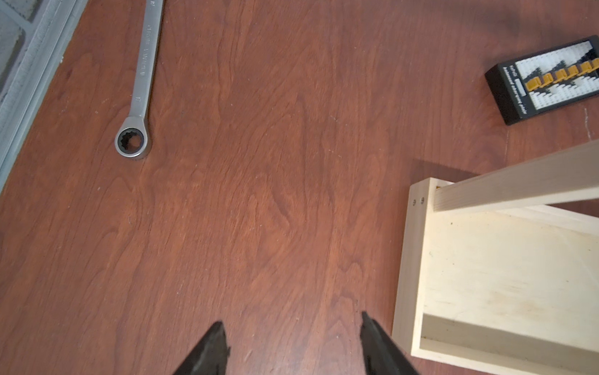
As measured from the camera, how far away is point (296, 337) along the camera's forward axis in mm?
239

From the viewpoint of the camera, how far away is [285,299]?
0.802ft

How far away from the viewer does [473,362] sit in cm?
21.3

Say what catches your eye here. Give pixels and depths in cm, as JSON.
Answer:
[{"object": "steel wrench", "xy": [142, 64], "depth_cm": 27.1}]

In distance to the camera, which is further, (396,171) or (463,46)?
(463,46)

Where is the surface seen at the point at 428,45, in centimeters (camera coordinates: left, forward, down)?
(-16.2, 30.8, -16.5)

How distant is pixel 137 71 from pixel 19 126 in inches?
5.49

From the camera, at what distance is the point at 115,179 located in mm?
254

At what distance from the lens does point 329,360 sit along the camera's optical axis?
9.36 inches

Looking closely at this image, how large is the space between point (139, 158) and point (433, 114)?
336 millimetres

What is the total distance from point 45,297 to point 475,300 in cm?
43.0

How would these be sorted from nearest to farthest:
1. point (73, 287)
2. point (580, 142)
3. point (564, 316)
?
point (73, 287)
point (564, 316)
point (580, 142)

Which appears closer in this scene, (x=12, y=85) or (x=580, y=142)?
(x=12, y=85)

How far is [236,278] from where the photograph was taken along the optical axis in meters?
0.245

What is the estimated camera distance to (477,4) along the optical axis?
32.5 cm

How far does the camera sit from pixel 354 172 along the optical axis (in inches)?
10.73

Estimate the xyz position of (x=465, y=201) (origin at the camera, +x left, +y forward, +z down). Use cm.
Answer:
(-13.1, 19.4, 1.0)

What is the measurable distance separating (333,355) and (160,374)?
165 millimetres
